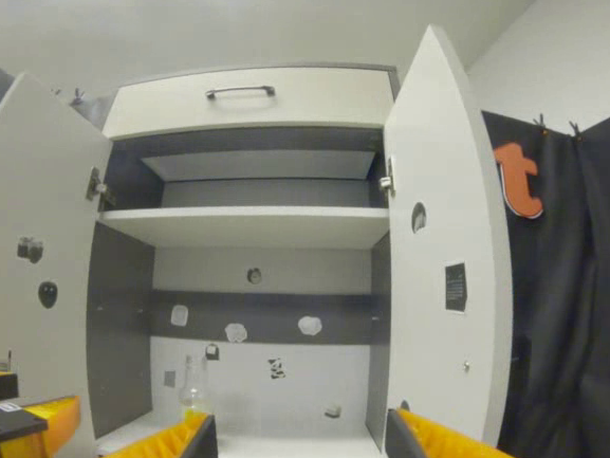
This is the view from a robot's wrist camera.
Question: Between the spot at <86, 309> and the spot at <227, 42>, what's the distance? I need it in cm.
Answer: That's roughly 228.1 centimetres.

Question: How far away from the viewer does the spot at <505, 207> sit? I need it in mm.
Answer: It's about 891 millimetres away.

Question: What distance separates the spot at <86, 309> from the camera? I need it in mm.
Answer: The depth is 443 millimetres.

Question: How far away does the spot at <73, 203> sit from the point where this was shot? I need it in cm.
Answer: The spot at <73, 203> sits about 41.7 centimetres away.

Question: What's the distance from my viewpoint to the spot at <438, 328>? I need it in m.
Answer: 0.277 metres.

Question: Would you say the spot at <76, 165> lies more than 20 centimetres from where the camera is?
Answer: Yes.

